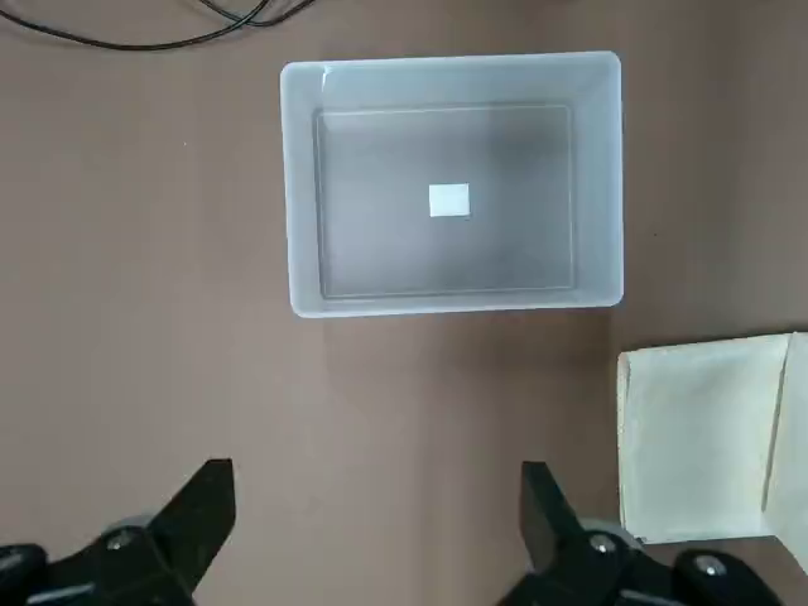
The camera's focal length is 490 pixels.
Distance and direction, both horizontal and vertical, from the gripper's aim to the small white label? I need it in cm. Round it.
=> right by 5 / up by 13
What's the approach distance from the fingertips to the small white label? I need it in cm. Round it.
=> 43
